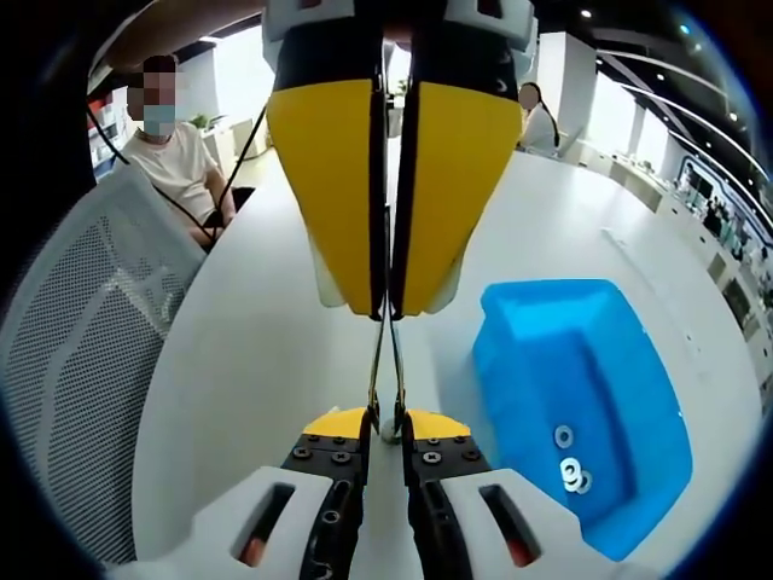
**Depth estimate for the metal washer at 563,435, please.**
About 113 millimetres

